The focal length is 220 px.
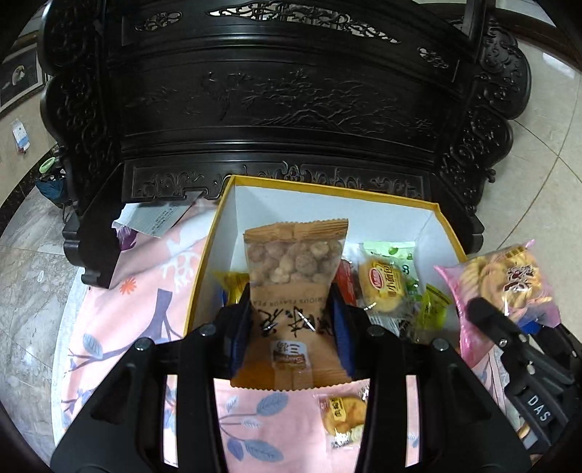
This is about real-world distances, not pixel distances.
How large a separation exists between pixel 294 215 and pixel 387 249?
0.567ft

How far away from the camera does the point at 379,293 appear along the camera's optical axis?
23.7cm

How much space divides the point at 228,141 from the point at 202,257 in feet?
0.716

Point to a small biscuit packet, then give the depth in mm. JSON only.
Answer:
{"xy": [342, 418], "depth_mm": 176}

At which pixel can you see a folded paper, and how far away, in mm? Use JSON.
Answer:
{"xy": [153, 218], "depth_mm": 370}

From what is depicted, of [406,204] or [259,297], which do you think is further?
[406,204]

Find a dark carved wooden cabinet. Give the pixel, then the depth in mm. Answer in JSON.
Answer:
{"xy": [291, 102], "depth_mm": 295}

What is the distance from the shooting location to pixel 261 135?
0.332 m

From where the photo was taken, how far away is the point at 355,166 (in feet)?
1.259

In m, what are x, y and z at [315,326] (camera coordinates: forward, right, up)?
(0.108, 0.013, -0.048)

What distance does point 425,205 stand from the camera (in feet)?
0.991

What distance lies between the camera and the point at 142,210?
382 millimetres

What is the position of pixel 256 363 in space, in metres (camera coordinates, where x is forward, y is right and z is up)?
(0.096, -0.016, -0.064)

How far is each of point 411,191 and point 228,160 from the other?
1.185 ft

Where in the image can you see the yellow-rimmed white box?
(327, 215)

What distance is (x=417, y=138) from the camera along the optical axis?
352mm

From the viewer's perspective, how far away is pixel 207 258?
0.205m

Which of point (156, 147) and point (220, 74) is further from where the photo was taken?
point (156, 147)

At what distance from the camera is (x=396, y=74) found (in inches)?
10.16

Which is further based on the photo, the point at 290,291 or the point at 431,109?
the point at 431,109

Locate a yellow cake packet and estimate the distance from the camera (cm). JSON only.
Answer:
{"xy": [386, 287], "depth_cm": 24.0}

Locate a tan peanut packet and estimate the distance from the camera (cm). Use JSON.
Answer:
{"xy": [293, 269], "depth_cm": 11.8}

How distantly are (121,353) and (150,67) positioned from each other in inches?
15.96
